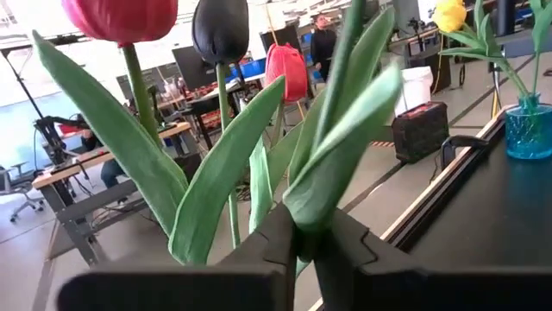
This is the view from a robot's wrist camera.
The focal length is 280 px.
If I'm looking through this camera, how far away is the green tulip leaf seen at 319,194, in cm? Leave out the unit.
7.1
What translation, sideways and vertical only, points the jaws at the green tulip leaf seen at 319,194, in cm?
right by 0.0 and up by 2.2
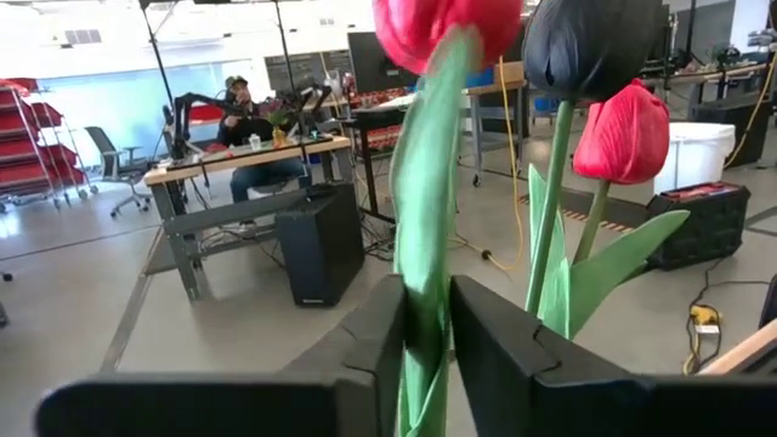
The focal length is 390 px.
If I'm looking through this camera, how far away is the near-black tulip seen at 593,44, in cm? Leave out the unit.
11.9
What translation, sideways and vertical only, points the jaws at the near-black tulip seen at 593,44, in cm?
right by 5.1 and up by 6.6
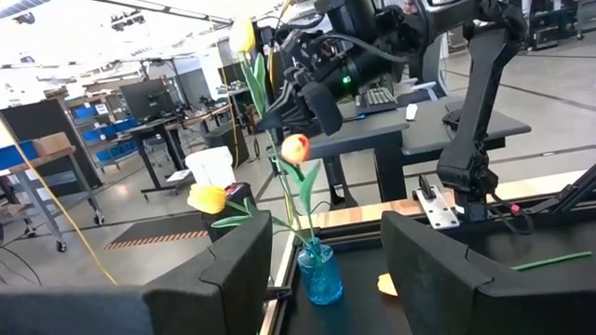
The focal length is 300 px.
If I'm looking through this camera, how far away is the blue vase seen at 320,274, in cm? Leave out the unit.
49.6
